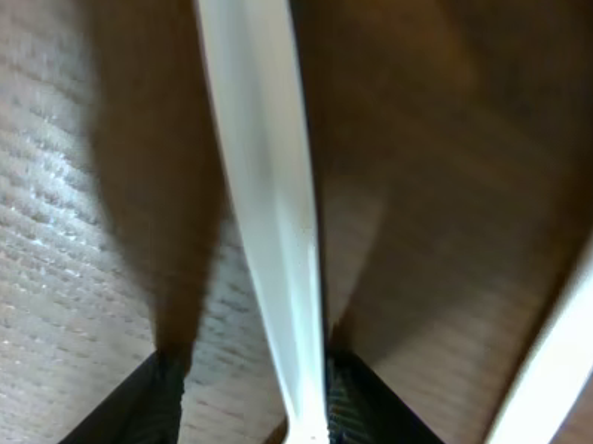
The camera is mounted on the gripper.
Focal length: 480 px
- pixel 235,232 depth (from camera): 7.7 centimeters.
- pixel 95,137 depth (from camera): 6.7 centimeters.
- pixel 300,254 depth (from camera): 7.8 centimeters.
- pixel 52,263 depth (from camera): 7.9 centimeters.
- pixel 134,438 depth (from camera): 6.7 centimeters.
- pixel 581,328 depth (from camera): 9.3 centimeters.
